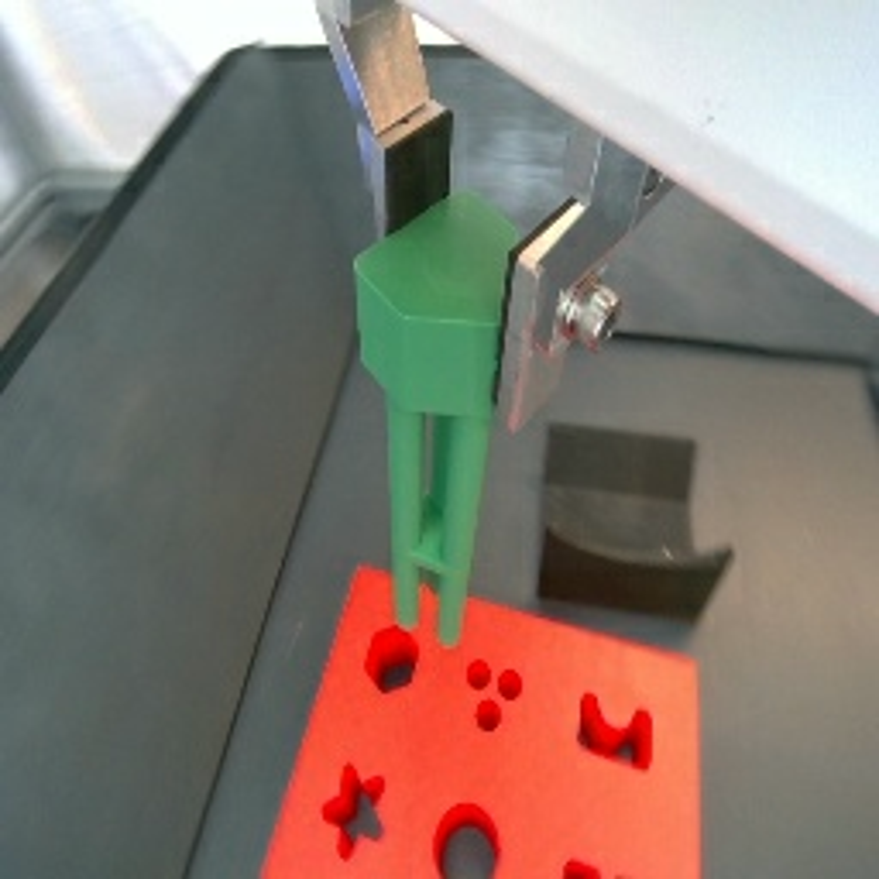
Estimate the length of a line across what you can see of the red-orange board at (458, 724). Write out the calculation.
Real size ~ 23.3 cm
Edges: (310, 724), (695, 724)
Size in pixels = 695 - 310 = 385 px
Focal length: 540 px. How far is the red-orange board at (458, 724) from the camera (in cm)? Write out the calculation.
Distance = focal length * real size / size in pixels = 540 * 23.3 / 385 = 32.7 cm
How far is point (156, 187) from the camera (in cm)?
44.1
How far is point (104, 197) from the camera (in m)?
0.829
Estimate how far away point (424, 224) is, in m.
0.144
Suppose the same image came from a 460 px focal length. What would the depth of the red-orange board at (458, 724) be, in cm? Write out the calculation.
Distance = focal length * real size / size in pixels = 460 * 23.3 / 385 = 27.8 cm
